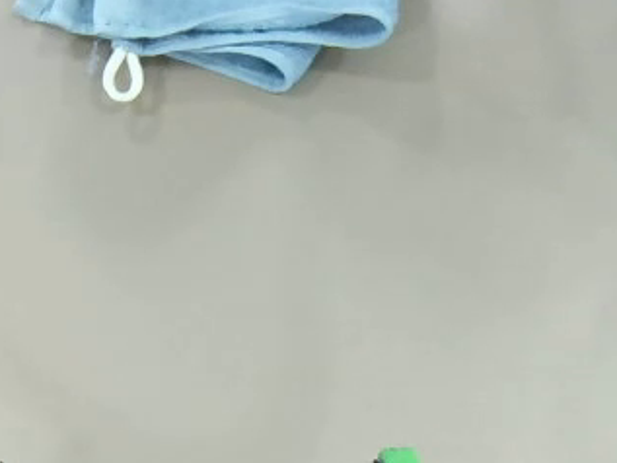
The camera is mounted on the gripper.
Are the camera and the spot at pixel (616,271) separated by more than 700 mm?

no

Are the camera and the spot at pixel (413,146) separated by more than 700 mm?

no

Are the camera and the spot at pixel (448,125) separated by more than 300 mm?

yes

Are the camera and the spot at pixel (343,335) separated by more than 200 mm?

yes

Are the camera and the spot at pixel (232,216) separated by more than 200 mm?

yes

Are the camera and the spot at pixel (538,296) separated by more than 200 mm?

yes

